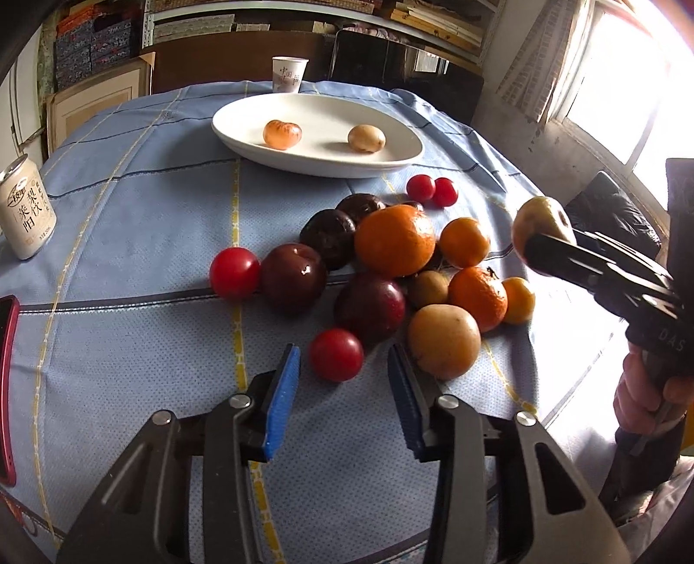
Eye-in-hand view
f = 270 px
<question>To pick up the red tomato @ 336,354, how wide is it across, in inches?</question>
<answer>Approximately 1.1 in.</answer>
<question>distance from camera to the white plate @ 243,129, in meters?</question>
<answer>0.268 m.</answer>
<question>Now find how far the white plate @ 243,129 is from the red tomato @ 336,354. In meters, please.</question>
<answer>0.290 m or so.</answer>
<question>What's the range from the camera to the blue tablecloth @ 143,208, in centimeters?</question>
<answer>Around 17.9 cm.</answer>
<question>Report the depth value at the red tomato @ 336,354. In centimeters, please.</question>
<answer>12.2 cm.</answer>
